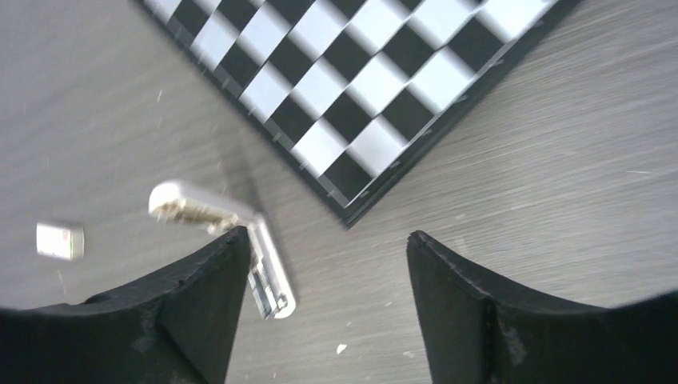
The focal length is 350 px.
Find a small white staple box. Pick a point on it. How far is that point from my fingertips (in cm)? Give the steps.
Where the fingertips would meet: pixel (327, 238), depth ≈ 14.9 cm
Small white staple box: pixel (60, 239), depth ≈ 40.3 cm
Ahead = object depth − fingertip depth = 40.3 − 14.9 = 25.4 cm
Right of the fingertips ≈ -32.0 cm
Down from the fingertips ≈ 3.3 cm
Total distance = √(ahead² + right² + down²) = √(25.4² + (-32.0)² + 3.3²) = 41.0 cm
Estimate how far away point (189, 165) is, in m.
0.36
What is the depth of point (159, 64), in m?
0.36
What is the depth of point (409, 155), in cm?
28.1
